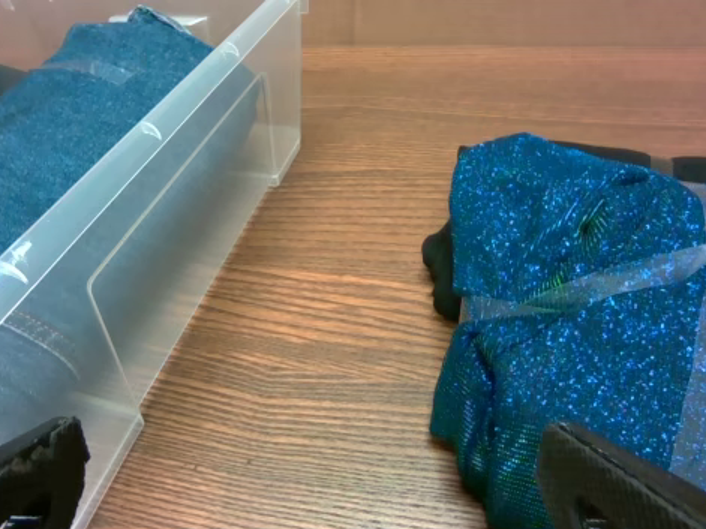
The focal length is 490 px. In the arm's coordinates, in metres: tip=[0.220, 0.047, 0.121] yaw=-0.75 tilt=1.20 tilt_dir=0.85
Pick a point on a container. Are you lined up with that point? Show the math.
Container: at (123, 252)
Going straight down, the gripper lands: below the image
Error right in the image ≈ -0.078 m
Error up in the image ≈ 0.097 m
Image right, in the arm's axes = (cos(yaw), sin(yaw)) = (cos(-0.75), sin(-0.75)) = (0.732, -0.682)
Image up, in the arm's axes = (-sin(yaw), cos(yaw)) = (0.682, 0.732)
Move = error right * image right + error up * image up = -0.078 * (0.732, -0.682) + 0.097 * (0.682, 0.732) = (0.009, 0.124) m
New position = tip + move = (0.220, 0.047) + (0.009, 0.124) = (0.229, 0.171) m
Distance to move = sqrt(0.009^2 + 0.124^2) = 0.124 m
Lined up (within 0.02 m)? 0.124 >= 0.02, so no
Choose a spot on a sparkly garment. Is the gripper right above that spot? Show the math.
Sparkly garment: at (562, 215)
Going straight down, the gripper lands: below the image
Error right in the image ≈ 0.104 m
Error up in the image ≈ 0.122 m
Image right, in the arm's axes = (cos(yaw), sin(yaw)) = (cos(-0.75), sin(-0.75)) = (0.732, -0.682)
Image up, in the arm's axes = (-sin(yaw), cos(yaw)) = (0.682, 0.732)
Move = error right * image right + error up * image up = 0.104 * (0.732, -0.682) + 0.122 * (0.682, 0.732) = (0.159, 0.018) m
New position = tip + move = (0.220, 0.047) + (0.159, 0.018) = (0.379, 0.065) m
Distance to move = sqrt(0.159^2 + 0.018^2) = 0.160 m
Lined up (within 0.02 m)? 0.160 >= 0.02, so no
